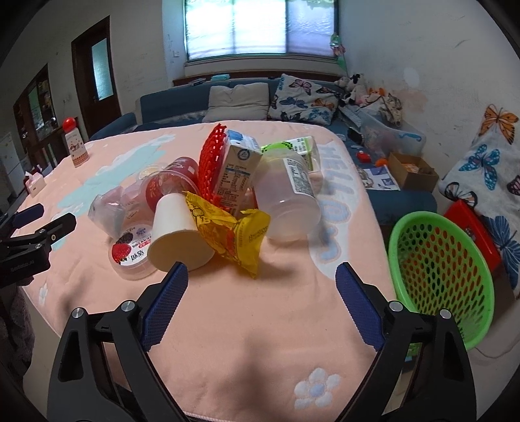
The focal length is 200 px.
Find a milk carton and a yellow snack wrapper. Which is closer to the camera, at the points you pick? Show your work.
Milk carton: pixel (237, 169), depth ≈ 23.2 cm
Yellow snack wrapper: pixel (234, 234), depth ≈ 17.5 cm
Compare the depths: 17.5 < 23.2
Closer: yellow snack wrapper
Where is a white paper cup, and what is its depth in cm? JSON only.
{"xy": [177, 234], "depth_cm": 18.3}
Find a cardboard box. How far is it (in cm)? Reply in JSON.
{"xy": [412, 172], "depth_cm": 77.0}
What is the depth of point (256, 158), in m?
0.23
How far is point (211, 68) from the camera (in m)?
2.09
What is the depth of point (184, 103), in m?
1.76
